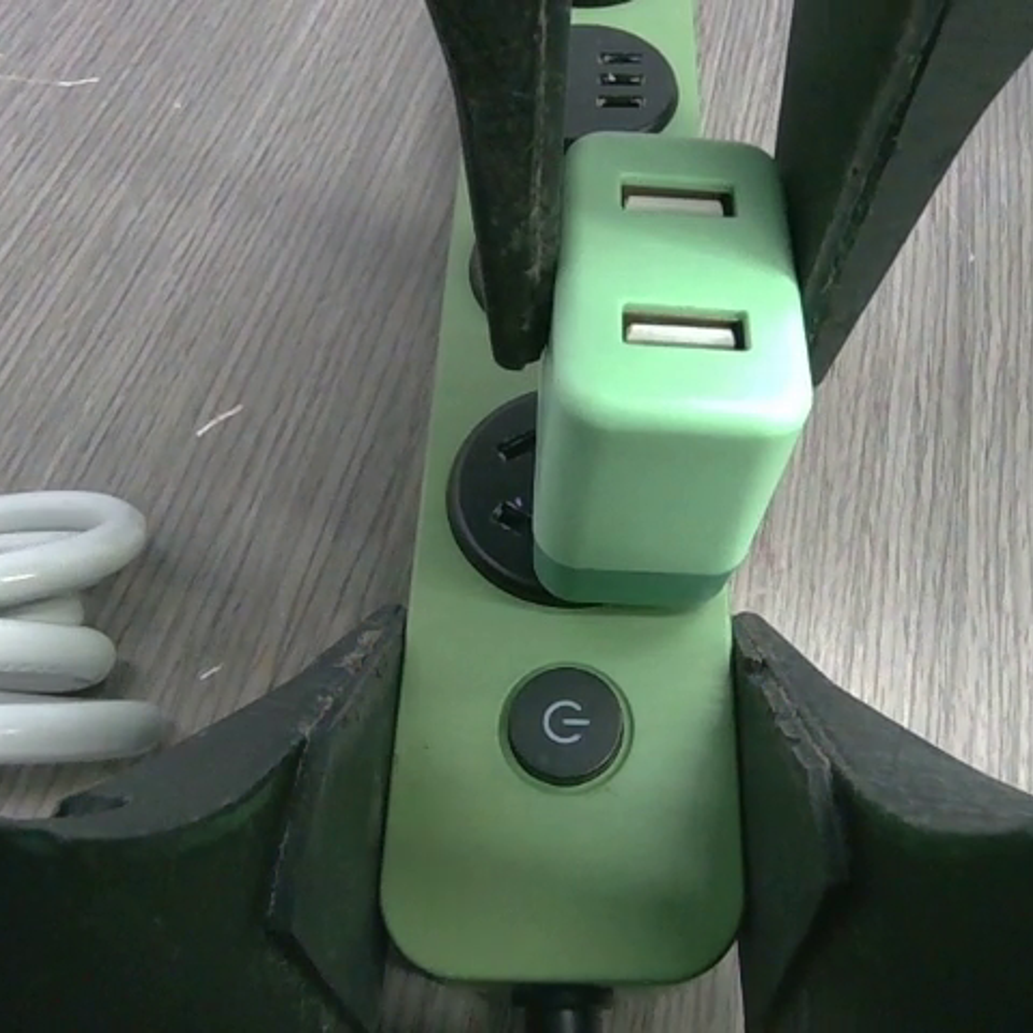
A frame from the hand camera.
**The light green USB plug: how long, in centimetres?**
5.8 cm

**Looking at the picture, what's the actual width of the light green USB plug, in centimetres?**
2.6 cm

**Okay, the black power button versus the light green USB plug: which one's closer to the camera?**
the light green USB plug

